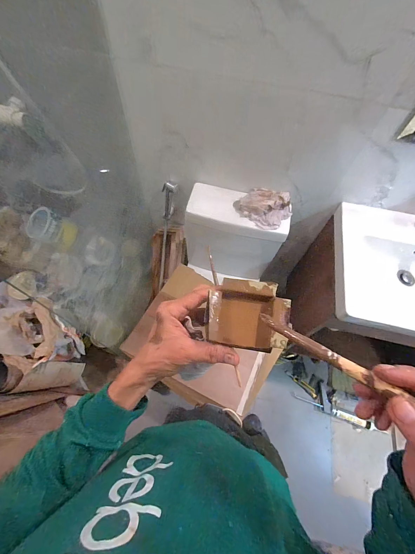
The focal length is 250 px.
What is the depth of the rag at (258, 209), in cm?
90.7
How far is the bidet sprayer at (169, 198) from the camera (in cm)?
107.9
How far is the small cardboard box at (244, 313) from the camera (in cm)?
28.9
